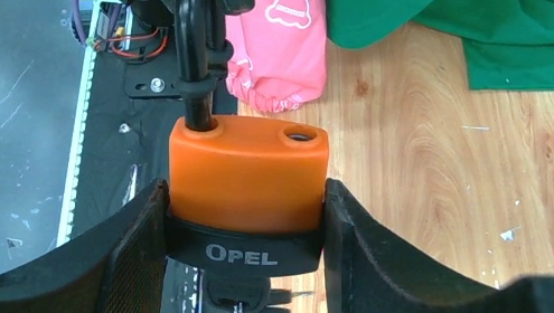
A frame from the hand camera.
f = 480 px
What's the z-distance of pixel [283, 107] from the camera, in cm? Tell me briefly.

Looks like 43.1 cm.

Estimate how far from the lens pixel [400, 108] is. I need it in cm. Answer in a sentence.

That's 43.4 cm.

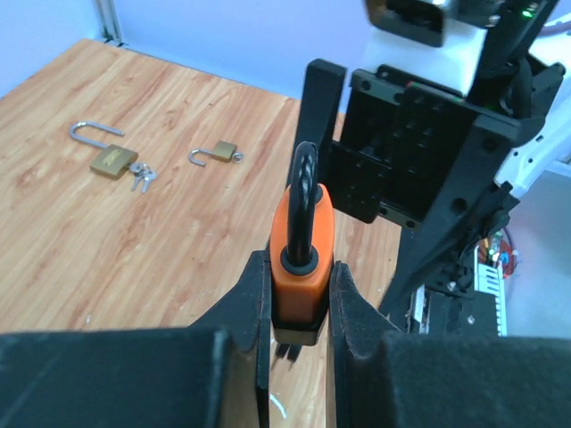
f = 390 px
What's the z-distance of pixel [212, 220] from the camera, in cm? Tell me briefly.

Looks like 57.0 cm.

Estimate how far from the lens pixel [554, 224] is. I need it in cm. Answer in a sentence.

That's 64.2 cm.

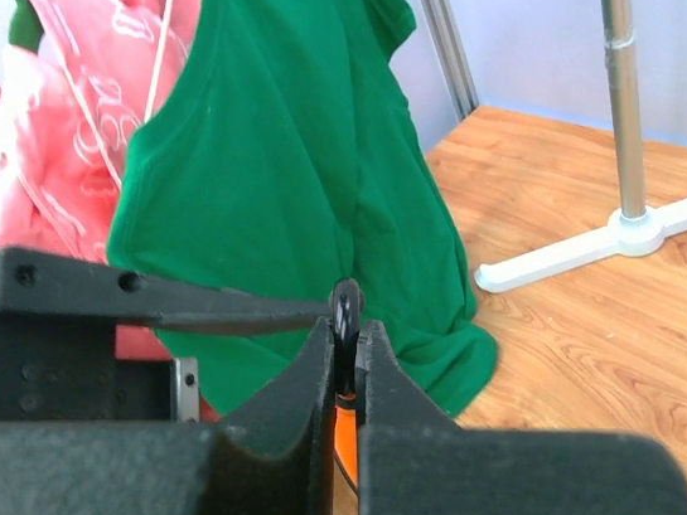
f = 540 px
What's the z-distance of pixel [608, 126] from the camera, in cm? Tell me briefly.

Looks like 74.7 cm.

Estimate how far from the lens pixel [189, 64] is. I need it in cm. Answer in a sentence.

That's 36.9 cm.

